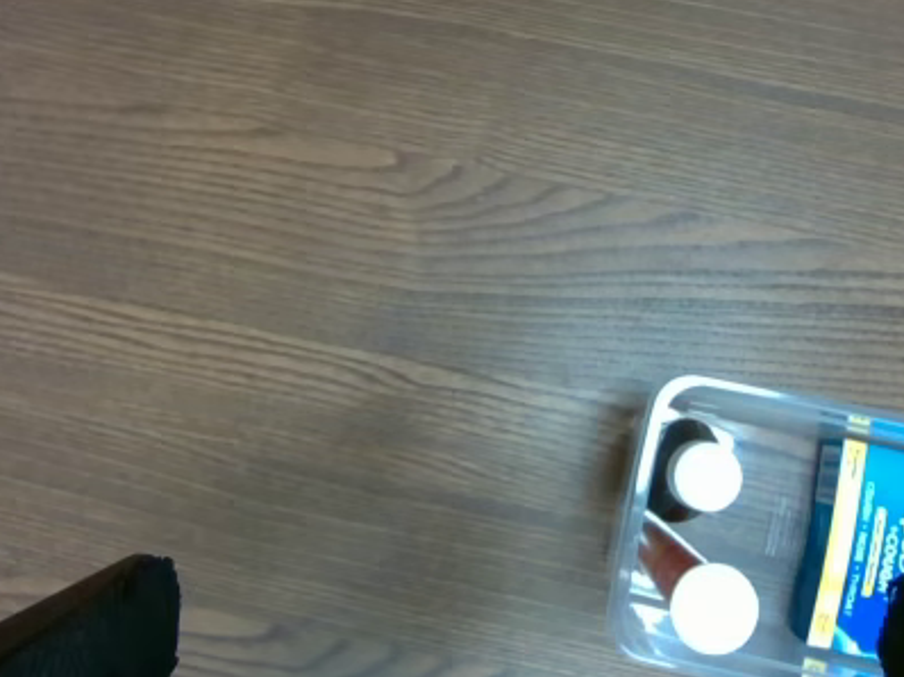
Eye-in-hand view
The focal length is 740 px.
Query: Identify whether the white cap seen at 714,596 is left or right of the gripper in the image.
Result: From the hand's current position, the white cap seen at 714,596 is to the right.
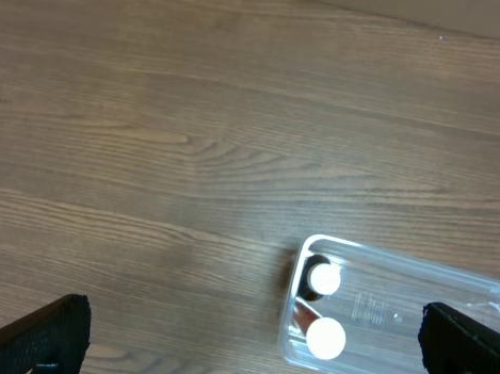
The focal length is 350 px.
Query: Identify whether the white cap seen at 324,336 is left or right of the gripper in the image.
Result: From the hand's current position, the white cap seen at 324,336 is to the right.
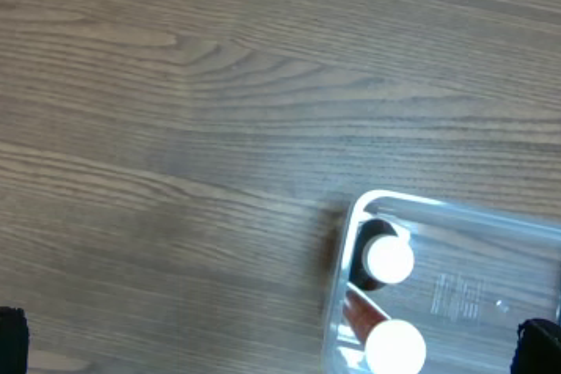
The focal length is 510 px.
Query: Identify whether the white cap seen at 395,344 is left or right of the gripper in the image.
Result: From the hand's current position, the white cap seen at 395,344 is to the right.
